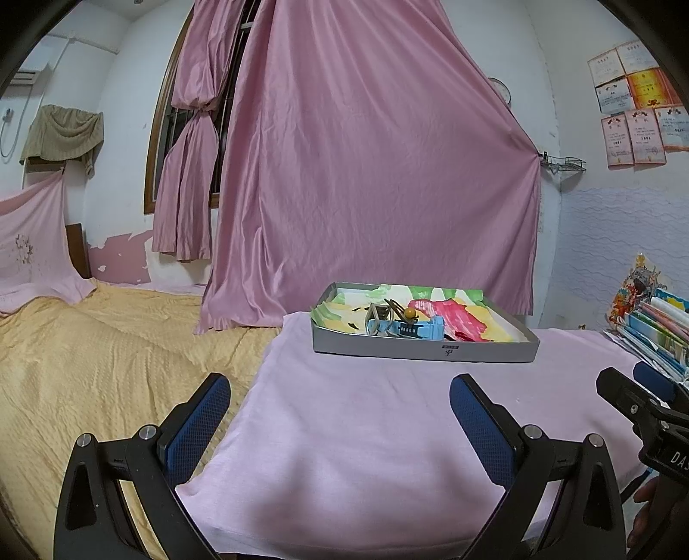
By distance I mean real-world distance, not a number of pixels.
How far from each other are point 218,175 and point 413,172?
1.054 meters

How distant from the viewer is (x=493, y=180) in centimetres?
102.5

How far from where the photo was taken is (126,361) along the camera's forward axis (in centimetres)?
64.8

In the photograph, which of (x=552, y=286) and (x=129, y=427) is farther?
(x=552, y=286)

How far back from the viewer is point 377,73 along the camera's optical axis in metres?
0.918

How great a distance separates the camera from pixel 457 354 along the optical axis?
0.327 m

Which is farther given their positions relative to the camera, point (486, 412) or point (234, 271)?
point (234, 271)

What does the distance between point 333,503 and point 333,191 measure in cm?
112.1

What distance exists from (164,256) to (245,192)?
2.755 feet

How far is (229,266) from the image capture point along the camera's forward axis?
1077 mm

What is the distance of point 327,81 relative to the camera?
3.122 ft

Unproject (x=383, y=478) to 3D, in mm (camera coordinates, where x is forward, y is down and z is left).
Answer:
(165, 133, -32)

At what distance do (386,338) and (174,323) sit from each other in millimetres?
1139

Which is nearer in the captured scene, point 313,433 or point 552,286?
point 313,433

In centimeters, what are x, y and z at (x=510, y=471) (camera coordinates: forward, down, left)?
(5.5, 5.1, -5.0)

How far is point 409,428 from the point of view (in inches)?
8.58

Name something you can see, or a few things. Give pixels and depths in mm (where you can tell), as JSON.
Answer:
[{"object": "yellow cover", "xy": [86, 366]}, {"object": "shallow grey tray", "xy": [424, 350], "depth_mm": 328}, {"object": "yellow bead", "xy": [409, 312], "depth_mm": 381}]

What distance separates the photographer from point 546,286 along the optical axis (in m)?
1.231
